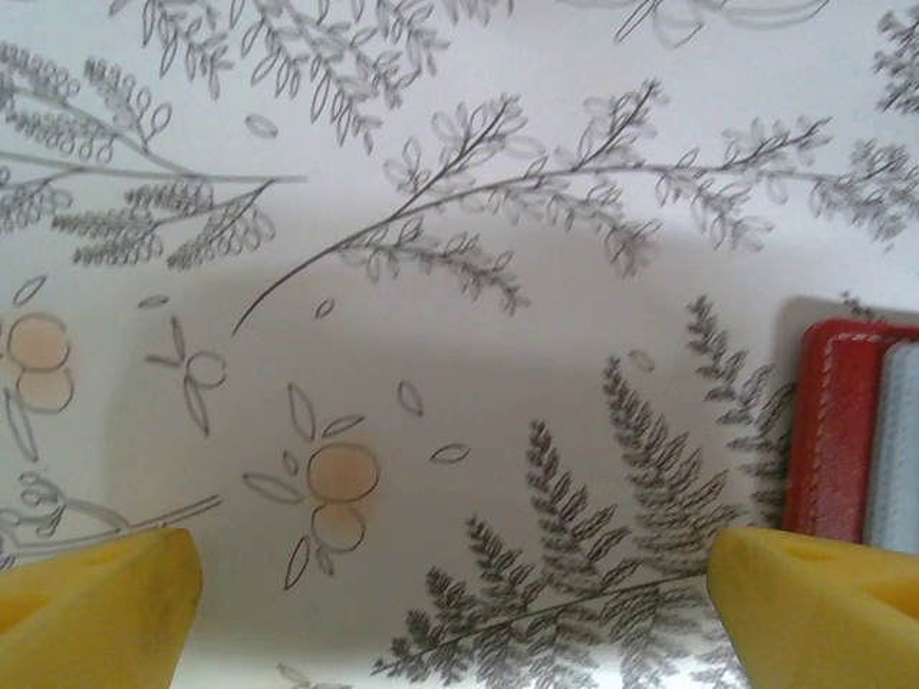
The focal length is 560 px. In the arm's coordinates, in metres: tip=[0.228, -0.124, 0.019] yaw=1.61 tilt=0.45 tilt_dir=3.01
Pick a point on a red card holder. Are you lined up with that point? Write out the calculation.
Red card holder: at (843, 352)
Going straight down, the gripper lands at: (471, 532)
Gap right in the picture: about 0.065 m
Gap up in the picture: about 0.032 m
Picture right, in the arm's axes = (cos(yaw), sin(yaw)) = (cos(1.61), sin(1.61)) = (-0.039, 0.999)
Picture up, in the arm's axes = (-sin(yaw), cos(yaw)) = (-0.999, -0.039)
Move = gap right * picture right + gap up * picture up = 0.065 * (-0.039, 0.999) + 0.032 * (-0.999, -0.039) = (-0.035, 0.064) m
Goal = tip + move = (0.228, -0.124) + (-0.035, 0.064) = (0.193, -0.060) m
Length of the move = sqrt((-0.035)^2 + 0.064^2) = 0.073 m
Lined up (within 0.02 m)? 0.073 >= 0.02, so no
